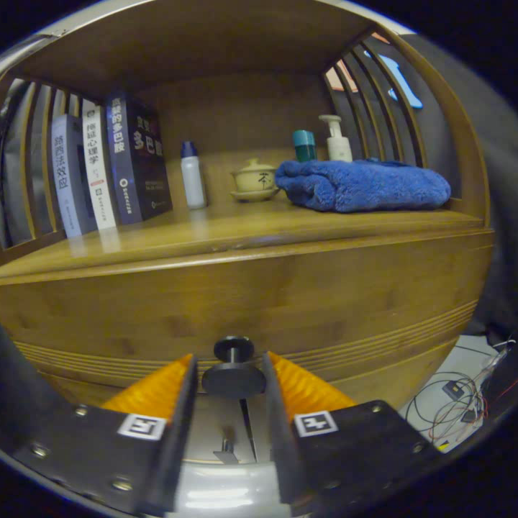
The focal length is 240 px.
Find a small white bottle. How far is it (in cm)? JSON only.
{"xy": [195, 196], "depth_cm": 37.6}
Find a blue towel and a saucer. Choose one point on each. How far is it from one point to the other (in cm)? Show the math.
Blue towel: at (336, 185), depth ~ 17.1 cm
Saucer: at (252, 195), depth ~ 36.0 cm
Difference across the image ~ 7.7 cm
Depth difference = 36.0 - 17.1 = 18.9 cm
Total distance = sqrt(difference across the image**2 + depth difference**2) = sqrt(7.7**2 + 18.9**2) = 20.4 cm
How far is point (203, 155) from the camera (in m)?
0.434
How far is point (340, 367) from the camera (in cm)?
17.2
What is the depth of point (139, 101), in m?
0.295
